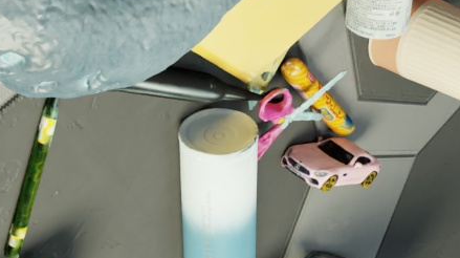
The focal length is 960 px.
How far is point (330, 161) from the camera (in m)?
0.91
